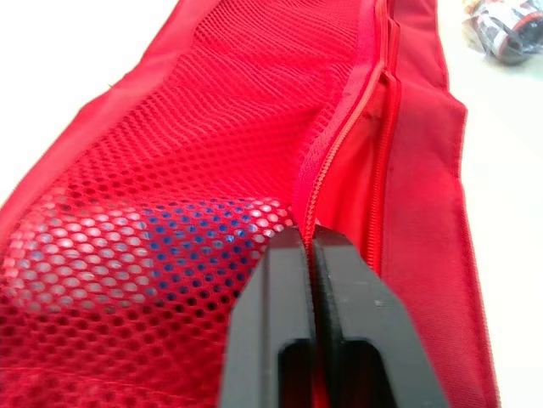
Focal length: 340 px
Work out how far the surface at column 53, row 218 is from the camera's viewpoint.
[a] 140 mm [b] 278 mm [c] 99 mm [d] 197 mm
c
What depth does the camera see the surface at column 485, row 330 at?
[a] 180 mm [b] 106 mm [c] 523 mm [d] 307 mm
b
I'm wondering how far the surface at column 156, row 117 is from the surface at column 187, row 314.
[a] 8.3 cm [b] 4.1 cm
a
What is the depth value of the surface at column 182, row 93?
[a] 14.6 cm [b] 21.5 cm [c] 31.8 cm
a
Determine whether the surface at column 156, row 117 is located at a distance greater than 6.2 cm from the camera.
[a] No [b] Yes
b
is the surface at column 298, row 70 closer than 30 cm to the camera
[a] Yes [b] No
a
